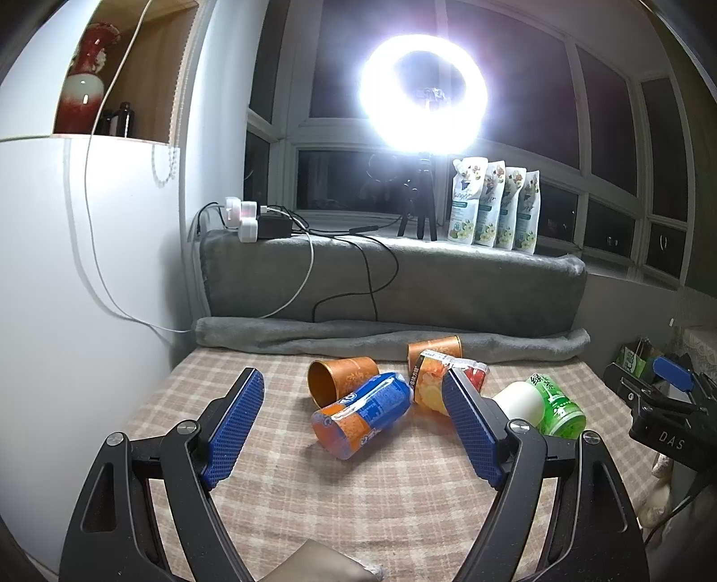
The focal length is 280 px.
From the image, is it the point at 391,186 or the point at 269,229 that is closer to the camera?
the point at 269,229

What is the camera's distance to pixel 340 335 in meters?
0.49

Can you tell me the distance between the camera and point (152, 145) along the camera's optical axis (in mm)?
328

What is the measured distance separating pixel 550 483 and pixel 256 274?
1.872ft

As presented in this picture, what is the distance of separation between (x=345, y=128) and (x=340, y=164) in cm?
17.8

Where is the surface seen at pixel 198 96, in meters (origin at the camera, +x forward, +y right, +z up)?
(0.396, -0.327, 0.428)

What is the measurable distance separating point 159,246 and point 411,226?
537mm

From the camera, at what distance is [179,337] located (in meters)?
0.49

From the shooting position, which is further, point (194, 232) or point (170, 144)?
point (194, 232)

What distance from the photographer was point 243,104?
603 mm

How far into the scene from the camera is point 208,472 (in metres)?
0.06

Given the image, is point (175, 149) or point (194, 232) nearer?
point (175, 149)

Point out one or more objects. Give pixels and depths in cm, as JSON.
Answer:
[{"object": "checked counter", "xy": [287, 493], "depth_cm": 22.8}, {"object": "orange paper cup", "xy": [343, 378], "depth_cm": 34.3}, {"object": "blue-and-orange printed cup", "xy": [362, 414], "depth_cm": 28.2}]

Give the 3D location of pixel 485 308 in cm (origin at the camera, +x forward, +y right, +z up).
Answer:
(49.9, 25.8, -1.8)

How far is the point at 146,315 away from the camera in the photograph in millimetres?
388

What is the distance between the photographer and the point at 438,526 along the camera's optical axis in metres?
0.19

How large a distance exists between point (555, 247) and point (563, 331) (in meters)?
0.98

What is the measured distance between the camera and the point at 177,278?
48.1 cm
